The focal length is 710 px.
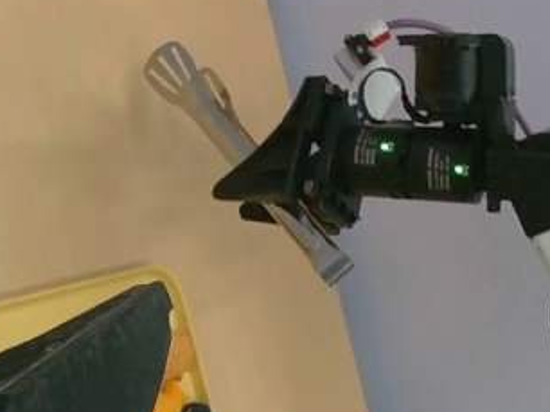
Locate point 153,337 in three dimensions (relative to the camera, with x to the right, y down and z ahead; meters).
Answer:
(-0.023, 0.026, 0.143)

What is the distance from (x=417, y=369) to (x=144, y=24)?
53.2 cm

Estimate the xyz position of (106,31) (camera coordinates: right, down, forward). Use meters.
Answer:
(-0.149, -0.158, 0.670)

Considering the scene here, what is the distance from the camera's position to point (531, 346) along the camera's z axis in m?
0.826

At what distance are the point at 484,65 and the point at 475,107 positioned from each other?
0.029 metres

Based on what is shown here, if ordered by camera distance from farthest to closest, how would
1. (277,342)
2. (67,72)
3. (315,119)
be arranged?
(277,342)
(67,72)
(315,119)

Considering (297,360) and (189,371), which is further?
(297,360)

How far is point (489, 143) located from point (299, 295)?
0.417 meters

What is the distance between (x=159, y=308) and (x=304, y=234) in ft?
1.286

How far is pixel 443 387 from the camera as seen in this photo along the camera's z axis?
0.886 m

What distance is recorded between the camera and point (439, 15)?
854 millimetres

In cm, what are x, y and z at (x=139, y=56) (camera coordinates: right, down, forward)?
(-12.6, -14.2, 69.9)

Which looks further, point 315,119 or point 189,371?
point 189,371

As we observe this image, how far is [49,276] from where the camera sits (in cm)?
55.6

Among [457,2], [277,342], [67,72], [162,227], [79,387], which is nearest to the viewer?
[79,387]

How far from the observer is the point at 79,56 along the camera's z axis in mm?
634

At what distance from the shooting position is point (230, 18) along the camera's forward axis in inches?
33.63

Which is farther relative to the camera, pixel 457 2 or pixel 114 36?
pixel 457 2

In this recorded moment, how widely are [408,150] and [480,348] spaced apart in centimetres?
45.0

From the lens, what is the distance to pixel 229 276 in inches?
29.00

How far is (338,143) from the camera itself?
1.716ft

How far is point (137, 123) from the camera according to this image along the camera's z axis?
2.212 feet

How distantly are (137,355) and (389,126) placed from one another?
0.408 meters
